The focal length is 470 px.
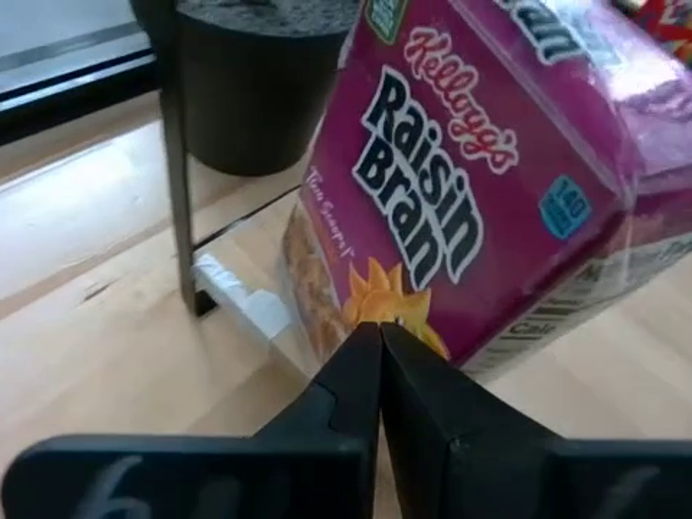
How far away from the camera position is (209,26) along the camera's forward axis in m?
0.182

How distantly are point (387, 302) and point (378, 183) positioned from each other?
1.15 inches

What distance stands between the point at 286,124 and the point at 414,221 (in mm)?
157

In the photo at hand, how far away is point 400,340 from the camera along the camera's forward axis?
3.64 inches

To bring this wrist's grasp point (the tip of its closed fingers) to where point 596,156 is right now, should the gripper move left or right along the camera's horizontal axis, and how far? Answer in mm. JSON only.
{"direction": "right", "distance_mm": 28}

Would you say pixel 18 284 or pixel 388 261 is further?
pixel 18 284

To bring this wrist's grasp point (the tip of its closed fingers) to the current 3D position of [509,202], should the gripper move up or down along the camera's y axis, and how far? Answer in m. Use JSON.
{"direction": "up", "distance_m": 0.030}

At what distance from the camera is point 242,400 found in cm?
19.9

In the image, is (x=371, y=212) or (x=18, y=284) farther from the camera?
(x=18, y=284)

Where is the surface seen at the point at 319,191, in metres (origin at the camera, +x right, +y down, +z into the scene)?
(-0.008, -0.020, 0.138)

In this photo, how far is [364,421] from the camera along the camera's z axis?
0.062 m

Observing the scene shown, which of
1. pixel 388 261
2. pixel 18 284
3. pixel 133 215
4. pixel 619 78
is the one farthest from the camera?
pixel 133 215

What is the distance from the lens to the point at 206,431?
18.8 centimetres

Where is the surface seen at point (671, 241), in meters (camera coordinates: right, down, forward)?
(0.054, -0.003, 0.078)

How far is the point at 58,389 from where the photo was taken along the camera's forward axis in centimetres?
18.5

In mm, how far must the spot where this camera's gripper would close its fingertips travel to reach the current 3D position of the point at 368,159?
45

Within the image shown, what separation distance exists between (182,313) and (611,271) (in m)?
0.184

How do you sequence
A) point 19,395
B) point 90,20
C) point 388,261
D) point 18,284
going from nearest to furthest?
point 388,261
point 19,395
point 18,284
point 90,20

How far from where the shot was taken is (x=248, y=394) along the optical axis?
201 mm

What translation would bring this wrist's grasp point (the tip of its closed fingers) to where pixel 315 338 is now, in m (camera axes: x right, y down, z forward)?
(-0.020, 0.007, 0.051)

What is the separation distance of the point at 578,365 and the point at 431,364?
0.457 ft

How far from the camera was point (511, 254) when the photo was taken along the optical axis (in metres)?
0.084

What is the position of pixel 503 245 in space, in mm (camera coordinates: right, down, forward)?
(28, -2, 85)

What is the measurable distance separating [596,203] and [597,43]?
0.029 meters

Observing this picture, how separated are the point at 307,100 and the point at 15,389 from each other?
17.9 cm

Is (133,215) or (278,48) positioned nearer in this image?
(278,48)

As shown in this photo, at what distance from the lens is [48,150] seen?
251mm
